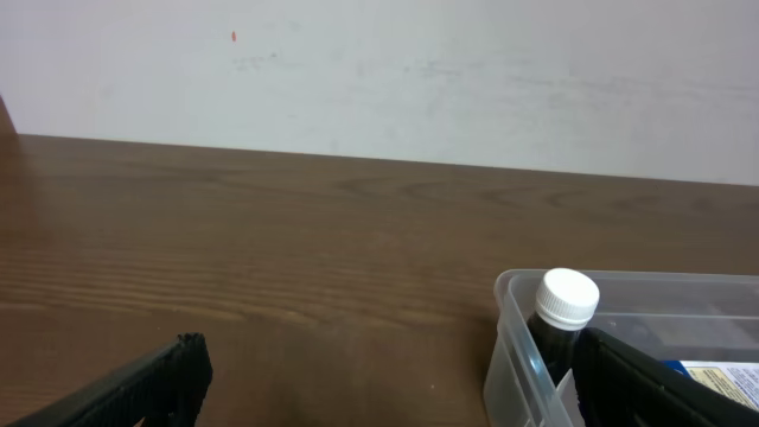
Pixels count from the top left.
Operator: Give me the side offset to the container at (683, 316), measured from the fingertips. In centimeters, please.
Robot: right by 21.3 centimeters
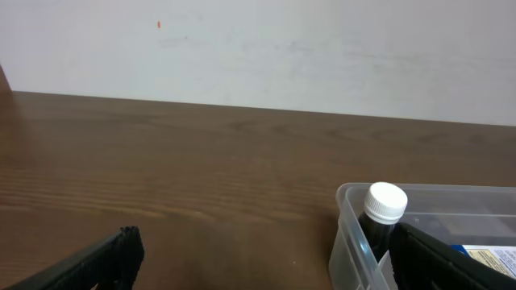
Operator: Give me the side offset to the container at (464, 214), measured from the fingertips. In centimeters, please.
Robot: right by 21.3 centimeters
